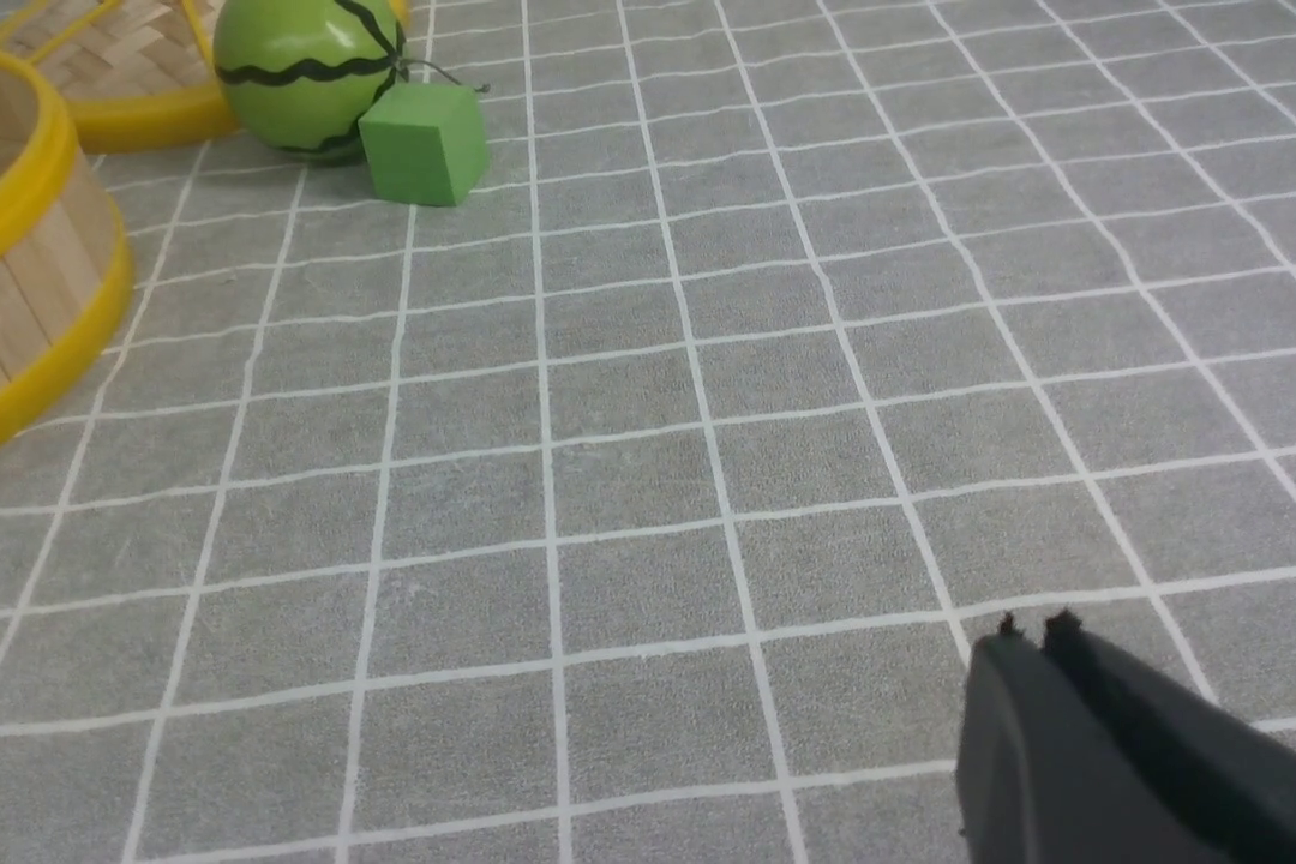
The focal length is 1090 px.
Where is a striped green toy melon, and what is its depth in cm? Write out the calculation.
Pixel: (309, 52)
Endpoints: (220, 81), (397, 81)
Size in the image = 397 - 220 = 177 px
Actual size: about 6.8 cm
Distance = focal length * actual size / size in the image = 1090 * 6.8 / 177 = 41.9 cm
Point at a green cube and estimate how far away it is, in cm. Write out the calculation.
Pixel: (420, 127)
Endpoints: (363, 144), (486, 144)
Size in the image = 486 - 363 = 123 px
Actual size: about 4.9 cm
Distance = focal length * actual size / size in the image = 1090 * 4.9 / 123 = 43.4 cm
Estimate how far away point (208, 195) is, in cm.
45.4
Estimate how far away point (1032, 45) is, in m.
0.477
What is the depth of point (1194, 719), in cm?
9.3
